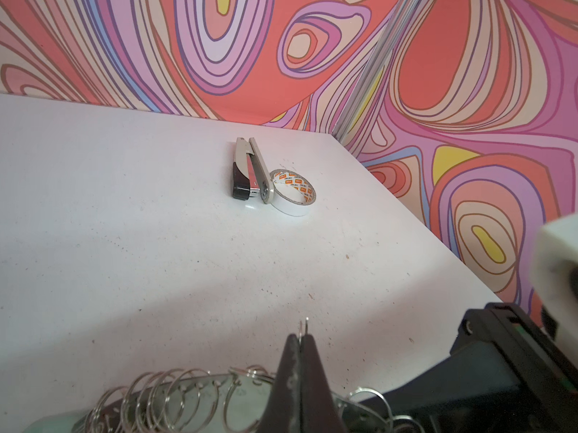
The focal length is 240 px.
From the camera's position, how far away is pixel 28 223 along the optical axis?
0.24m

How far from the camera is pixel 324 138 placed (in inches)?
28.36

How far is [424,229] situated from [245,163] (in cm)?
44.0

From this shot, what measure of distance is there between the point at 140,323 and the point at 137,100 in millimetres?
411

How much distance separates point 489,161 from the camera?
1.736 feet

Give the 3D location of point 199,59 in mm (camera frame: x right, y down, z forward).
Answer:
(-172, -286, 476)

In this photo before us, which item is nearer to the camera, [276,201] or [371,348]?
[371,348]

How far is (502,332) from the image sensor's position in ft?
0.36

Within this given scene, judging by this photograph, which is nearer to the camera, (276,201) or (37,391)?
(37,391)

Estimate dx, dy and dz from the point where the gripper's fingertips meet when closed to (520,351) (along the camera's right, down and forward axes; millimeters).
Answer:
(96, 5, 6)

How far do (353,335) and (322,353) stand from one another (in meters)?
0.05

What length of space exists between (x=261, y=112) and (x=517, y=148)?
1.906 feet

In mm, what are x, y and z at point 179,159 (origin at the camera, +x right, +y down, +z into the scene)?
(-174, -85, 394)

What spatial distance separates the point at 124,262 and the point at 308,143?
507 mm

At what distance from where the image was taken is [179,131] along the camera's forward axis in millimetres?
448

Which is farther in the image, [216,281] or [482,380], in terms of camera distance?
[216,281]

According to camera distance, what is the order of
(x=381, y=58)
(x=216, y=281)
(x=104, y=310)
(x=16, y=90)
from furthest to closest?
(x=381, y=58) > (x=16, y=90) > (x=216, y=281) > (x=104, y=310)

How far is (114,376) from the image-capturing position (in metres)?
0.19

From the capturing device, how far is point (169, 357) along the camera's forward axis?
211 millimetres

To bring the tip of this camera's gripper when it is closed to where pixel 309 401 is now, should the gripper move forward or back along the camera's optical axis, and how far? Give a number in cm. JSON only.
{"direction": "back", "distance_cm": 3.1}

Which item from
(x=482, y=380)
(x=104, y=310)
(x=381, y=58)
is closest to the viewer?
(x=482, y=380)

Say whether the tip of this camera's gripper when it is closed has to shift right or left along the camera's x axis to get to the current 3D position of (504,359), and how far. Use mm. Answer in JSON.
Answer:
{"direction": "right", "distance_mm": 88}

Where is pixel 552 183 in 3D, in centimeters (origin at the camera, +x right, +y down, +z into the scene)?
(52.3, -6.1, 45.8)

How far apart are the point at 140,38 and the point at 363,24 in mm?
518

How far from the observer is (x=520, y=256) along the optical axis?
0.51 metres

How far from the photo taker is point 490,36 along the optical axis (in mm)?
501

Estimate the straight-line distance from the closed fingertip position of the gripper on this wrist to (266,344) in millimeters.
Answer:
171
